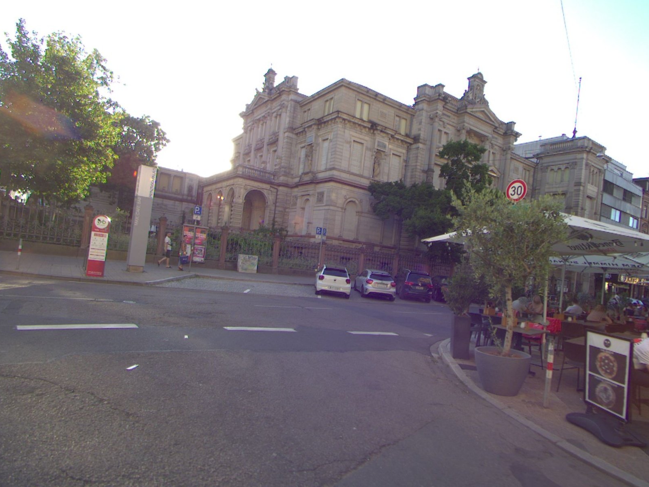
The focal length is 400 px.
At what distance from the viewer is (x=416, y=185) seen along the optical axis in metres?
36.5

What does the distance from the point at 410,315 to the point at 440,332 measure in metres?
3.24

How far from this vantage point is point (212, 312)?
9547 millimetres

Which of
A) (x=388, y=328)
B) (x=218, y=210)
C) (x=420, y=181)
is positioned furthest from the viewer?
(x=218, y=210)

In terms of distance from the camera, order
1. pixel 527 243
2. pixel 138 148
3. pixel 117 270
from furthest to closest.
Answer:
pixel 138 148 > pixel 117 270 > pixel 527 243

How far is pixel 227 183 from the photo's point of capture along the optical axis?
135 feet

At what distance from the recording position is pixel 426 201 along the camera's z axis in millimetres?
33533

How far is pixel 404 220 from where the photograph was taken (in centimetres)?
3261

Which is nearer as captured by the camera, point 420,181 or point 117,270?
point 117,270

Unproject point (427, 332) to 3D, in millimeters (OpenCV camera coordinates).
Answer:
(3035, 2525, 11630)

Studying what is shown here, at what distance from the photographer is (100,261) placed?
14.1m

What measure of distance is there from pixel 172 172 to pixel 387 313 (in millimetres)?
61496

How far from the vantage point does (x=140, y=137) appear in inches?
2450

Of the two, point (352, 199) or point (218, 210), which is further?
point (218, 210)

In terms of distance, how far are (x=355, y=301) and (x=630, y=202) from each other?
175 feet

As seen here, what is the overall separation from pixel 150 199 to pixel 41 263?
16.7 ft

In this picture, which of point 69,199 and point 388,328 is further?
point 69,199

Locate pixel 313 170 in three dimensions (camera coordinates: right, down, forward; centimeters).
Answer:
(-96, -651, 3756)

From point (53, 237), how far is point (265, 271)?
10.9 metres

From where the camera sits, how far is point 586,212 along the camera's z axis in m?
47.9

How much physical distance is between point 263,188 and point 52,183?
72.0 ft

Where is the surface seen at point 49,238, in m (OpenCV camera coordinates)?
(-13.05, -0.20, 19.63)

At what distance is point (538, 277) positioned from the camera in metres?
5.24
